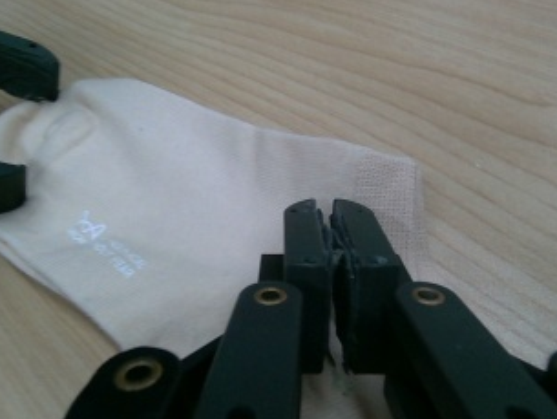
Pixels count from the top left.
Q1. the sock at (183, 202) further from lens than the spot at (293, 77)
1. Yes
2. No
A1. 2

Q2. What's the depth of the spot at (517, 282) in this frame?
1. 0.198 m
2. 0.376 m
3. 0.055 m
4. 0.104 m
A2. 4

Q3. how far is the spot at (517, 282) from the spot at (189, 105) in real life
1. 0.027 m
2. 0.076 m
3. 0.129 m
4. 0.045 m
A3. 3

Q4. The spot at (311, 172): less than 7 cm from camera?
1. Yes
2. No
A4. 2

